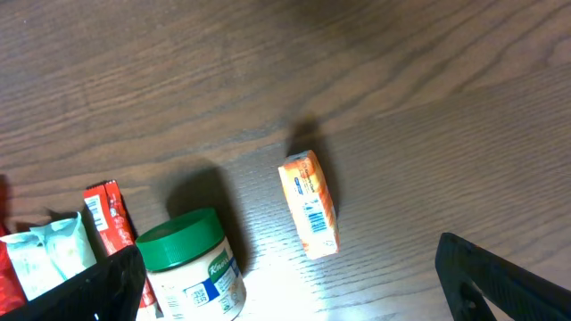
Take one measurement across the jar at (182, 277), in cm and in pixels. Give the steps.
Physical size ≈ 6.3 cm
Endpoints: (153, 289), (233, 257)
Size in pixels = sqrt((233 - 153)^2 + (289 - 257)^2) = 86 px
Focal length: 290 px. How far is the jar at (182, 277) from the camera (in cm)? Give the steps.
Depth = focal length * physical size / size in pixels = 290 * 6.3 / 86 = 21.2 cm
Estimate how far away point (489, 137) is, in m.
0.245
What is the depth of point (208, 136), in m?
0.261
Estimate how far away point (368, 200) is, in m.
0.259
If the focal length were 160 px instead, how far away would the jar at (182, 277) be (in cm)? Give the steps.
Depth = focal length * physical size / size in pixels = 160 * 6.3 / 86 = 11.7 cm
